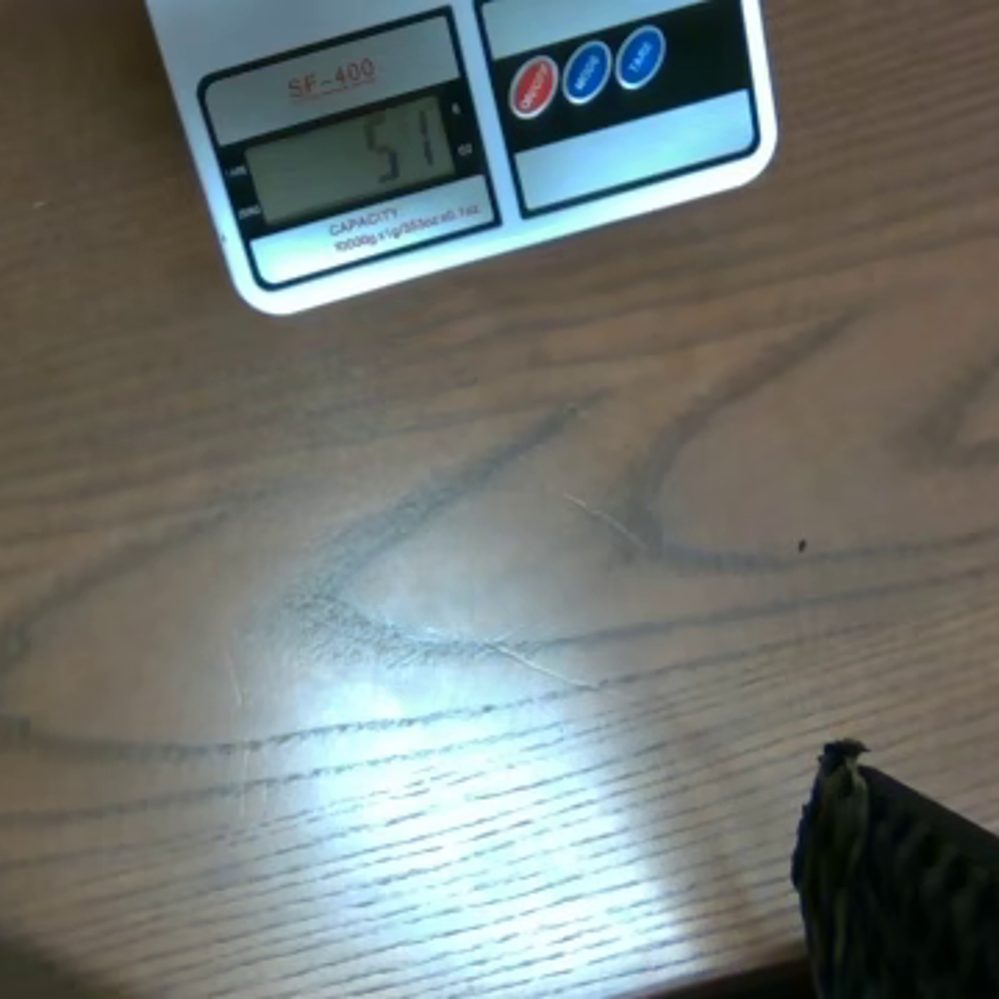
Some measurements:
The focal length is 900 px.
1. Is the gripper opening of 39 mm too narrow to fit around the display?
(a) Yes (b) No
(b)
2. If the white scale at (425, 134) had to go to where the display at (376, 154) is, what would the move be in the camera's left/right, up/down and forward/back directions? Measure in millimeters. No need to be exact.
Left 13 mm / down 5 mm / forward 0 mm.
